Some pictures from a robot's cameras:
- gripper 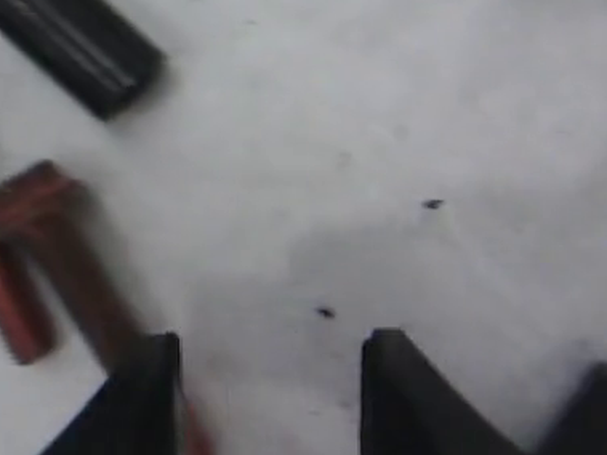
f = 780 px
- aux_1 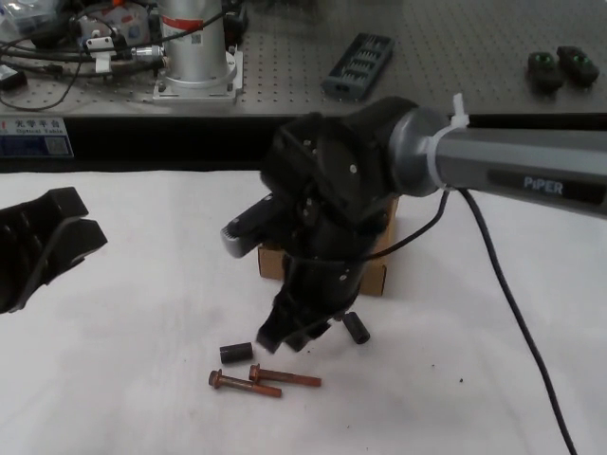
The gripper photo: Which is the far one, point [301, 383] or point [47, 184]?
point [301, 383]
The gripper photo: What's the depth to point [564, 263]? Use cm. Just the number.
16.9
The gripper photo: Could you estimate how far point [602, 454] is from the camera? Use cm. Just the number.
16.3
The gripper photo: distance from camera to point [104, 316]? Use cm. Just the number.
15.8
